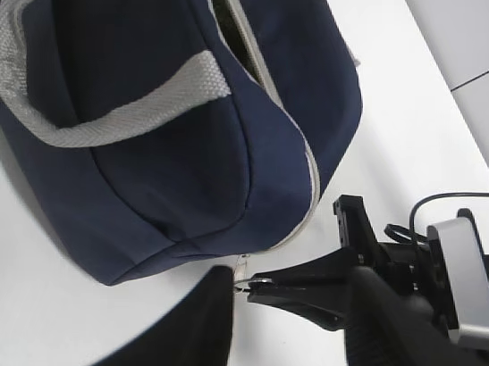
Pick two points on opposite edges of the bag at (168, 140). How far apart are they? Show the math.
Actual size ≈ 22.5 cm
Edges: (8, 140), (349, 140)
Size in pixels = 349 - 8 = 341 px
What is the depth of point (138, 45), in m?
0.21
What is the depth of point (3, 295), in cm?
28.9
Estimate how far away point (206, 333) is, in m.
0.09
